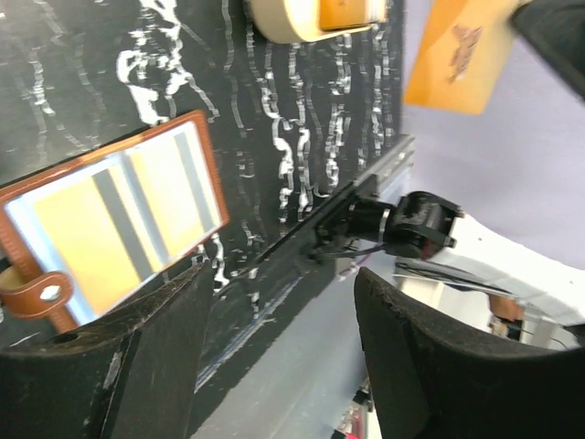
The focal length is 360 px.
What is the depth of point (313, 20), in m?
0.376
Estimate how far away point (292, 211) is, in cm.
42.8
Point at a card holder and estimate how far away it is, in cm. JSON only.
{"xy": [92, 226], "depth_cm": 22.1}
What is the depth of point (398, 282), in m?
0.891
